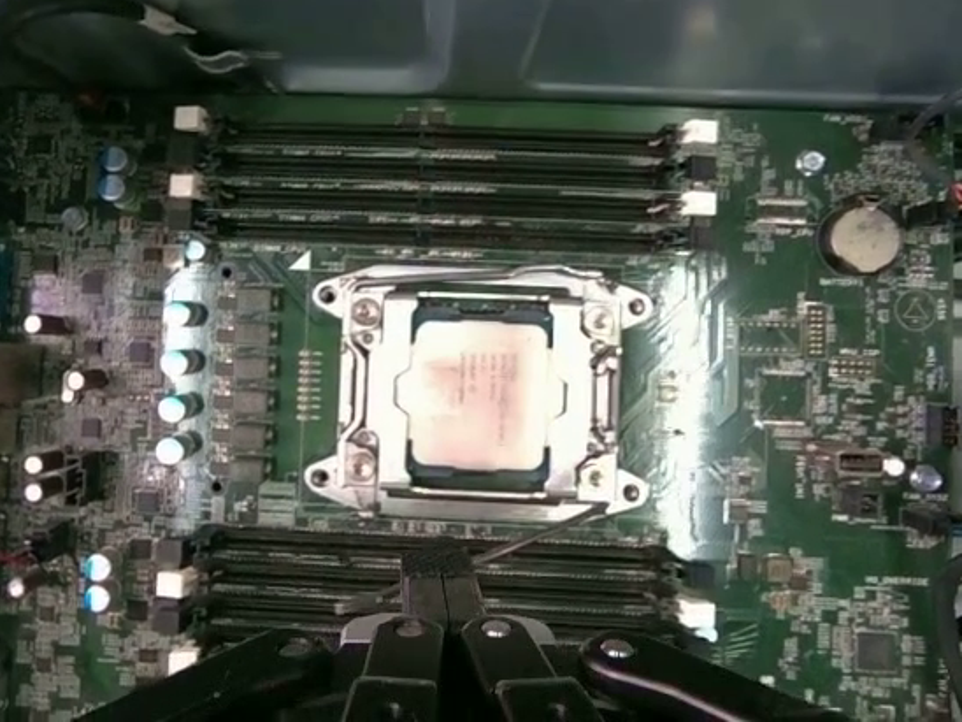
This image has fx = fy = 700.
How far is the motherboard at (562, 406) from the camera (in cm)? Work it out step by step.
True span ~ 28.1 cm
Endpoints: (23, 406), (950, 406)
Apparent span = 950 - 23 = 927 px
Distance = focal length * true span / apparent span = 700 * 28.1 / 927 = 21.2 cm
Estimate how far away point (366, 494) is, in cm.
21.0
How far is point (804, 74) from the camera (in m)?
0.193
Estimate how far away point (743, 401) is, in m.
0.210
